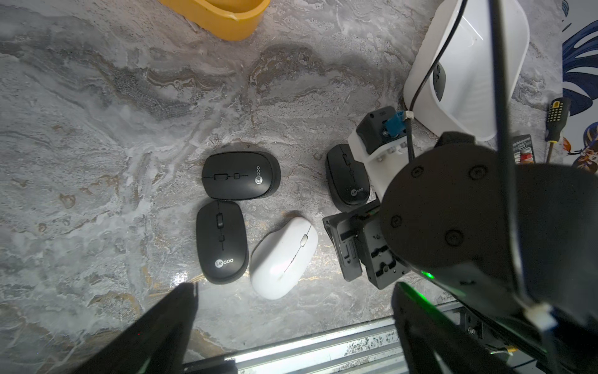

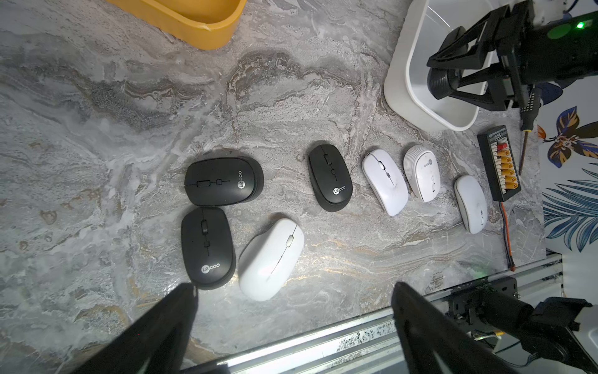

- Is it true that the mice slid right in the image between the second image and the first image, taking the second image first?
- No
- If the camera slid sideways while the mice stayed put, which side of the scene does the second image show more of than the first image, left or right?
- Left
